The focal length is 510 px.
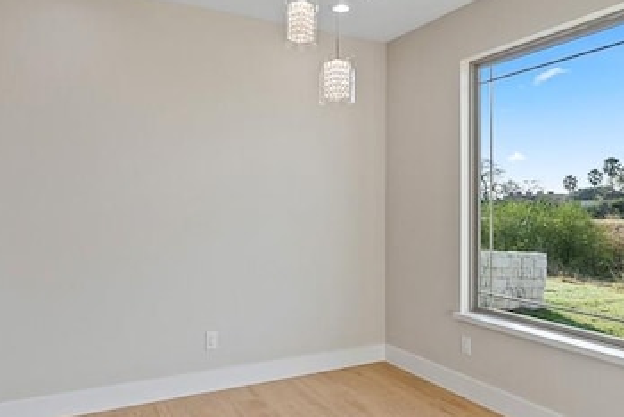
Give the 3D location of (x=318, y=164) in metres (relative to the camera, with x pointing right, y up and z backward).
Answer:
(0.05, 0.34, -3.97)

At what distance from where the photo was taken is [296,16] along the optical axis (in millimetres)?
2125

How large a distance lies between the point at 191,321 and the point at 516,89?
266 centimetres

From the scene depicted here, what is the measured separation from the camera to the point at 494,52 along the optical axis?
3.29 metres

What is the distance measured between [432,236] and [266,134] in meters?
1.44

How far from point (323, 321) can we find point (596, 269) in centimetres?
199

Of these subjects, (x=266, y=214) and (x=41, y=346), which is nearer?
(x=41, y=346)

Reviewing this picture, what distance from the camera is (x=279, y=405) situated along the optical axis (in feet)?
10.9

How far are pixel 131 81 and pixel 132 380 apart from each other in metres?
1.94

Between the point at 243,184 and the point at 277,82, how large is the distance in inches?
31.6

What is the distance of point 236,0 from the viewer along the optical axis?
3.40 m

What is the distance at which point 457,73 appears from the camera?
3.51 m

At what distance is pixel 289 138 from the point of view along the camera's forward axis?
152 inches

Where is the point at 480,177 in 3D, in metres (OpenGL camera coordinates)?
(1.18, 0.22, -3.53)

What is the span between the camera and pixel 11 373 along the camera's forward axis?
10.1ft

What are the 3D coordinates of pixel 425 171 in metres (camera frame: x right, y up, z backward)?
(0.86, 0.28, -3.82)

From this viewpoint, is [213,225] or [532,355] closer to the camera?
[532,355]

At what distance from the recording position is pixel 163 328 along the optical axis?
11.3 ft

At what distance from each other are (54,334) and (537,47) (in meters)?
3.43

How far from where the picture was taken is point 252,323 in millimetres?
3733

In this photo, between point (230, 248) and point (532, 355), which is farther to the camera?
point (230, 248)
